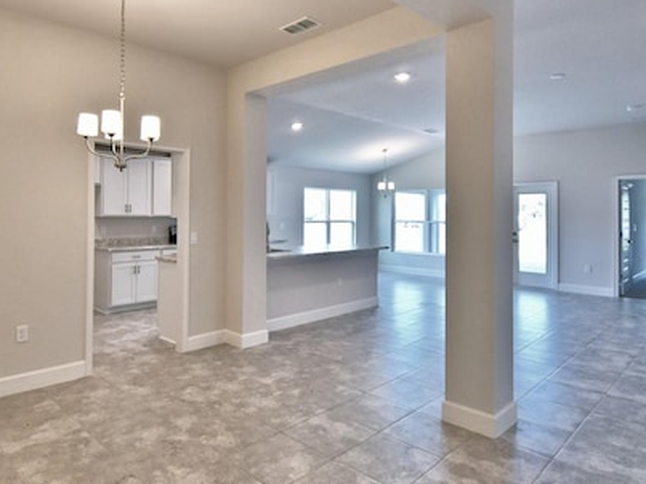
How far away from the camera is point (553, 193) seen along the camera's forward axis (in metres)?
8.41

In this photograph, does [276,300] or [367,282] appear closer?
[276,300]

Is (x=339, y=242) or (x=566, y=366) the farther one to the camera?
(x=339, y=242)

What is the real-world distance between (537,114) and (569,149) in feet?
5.53

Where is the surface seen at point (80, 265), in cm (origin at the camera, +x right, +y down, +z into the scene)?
(-202, 19, 381)

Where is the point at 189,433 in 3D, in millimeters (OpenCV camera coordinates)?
(-829, 1173, 2936)

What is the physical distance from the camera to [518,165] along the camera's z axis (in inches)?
348

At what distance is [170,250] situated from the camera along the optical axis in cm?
673

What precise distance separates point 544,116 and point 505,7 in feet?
15.4

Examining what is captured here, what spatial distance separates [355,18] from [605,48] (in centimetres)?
240

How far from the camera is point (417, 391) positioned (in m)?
3.68

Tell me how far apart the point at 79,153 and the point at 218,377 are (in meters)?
2.20

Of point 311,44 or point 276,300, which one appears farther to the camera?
point 276,300

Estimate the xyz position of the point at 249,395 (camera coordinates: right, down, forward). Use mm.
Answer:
(-560, 1134, 3555)

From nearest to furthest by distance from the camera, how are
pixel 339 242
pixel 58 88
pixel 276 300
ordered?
pixel 58 88
pixel 276 300
pixel 339 242

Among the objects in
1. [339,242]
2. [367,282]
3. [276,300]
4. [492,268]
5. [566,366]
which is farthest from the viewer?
[339,242]

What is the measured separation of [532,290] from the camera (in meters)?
8.50

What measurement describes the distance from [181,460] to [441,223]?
358 inches

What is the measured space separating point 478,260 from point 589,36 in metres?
2.43

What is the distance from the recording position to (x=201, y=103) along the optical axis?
459cm

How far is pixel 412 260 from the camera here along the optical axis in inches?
436

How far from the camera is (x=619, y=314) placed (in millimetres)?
6535

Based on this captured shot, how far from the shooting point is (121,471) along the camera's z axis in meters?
2.49
